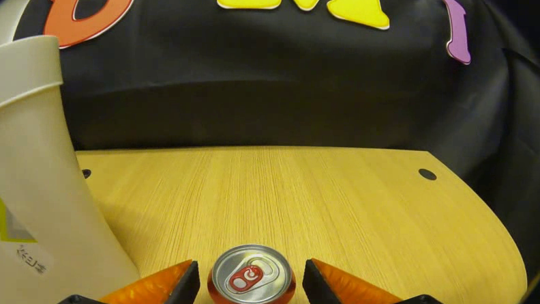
Checking: how far is the red pop can at 251,281 from my camera right now (centimeters)?
=> The red pop can at 251,281 appears at a camera distance of 10.7 cm.
farther from camera: the wooden desk at 297,194 than the spot at 369,175? Reply YES or NO.
=> NO
how far apart the wooden desk at 297,194 and the red pop can at 251,281
I need it in centimeters.
=> The wooden desk at 297,194 and the red pop can at 251,281 are 24.9 cm apart.
How far is the spot at 219,15 to the spot at 369,175 (centimeters)?
=> The spot at 219,15 and the spot at 369,175 sit about 44.5 cm from each other.
